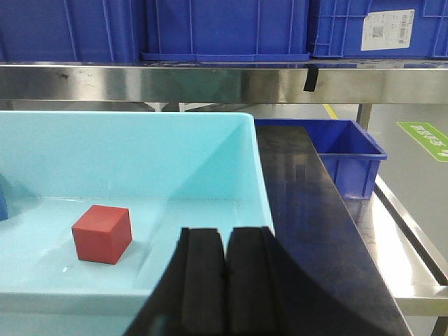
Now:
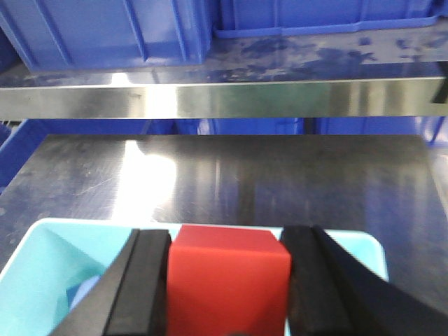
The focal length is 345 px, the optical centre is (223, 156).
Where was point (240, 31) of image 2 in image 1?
[163, 54]
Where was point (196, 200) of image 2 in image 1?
hidden
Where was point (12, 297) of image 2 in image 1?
out of view
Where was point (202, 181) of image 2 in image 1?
hidden
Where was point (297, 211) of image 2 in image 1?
hidden
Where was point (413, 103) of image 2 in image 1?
[291, 90]
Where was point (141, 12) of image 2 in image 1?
[78, 13]
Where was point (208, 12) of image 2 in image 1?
[136, 31]
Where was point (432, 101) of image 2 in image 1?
[304, 89]
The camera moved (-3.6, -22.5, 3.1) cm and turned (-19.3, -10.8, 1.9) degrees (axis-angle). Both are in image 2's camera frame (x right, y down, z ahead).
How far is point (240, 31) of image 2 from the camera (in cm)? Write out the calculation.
In image 1: (163, 54)
Lens distortion: small
With the camera's turn undone = (163, 54) rotated by (19.3, 10.8, -1.9) degrees = (218, -88)
Disparity in y = -88 - 31 = -119 px
Pixels from centre = -88 - 156 = -244 px
Depth = (focal length · move down - pixels from centre · move ahead) / disparity = (345 · (-22.5) - (-244) · 3.1) / (-119) = (-7762.5 - (-756.4)) / (-119) = -7006.1 / (-119) = 58.9 cm
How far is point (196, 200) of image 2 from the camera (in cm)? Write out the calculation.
In image 1: hidden, so can't triangulate
Depth ≈ 46.6 cm
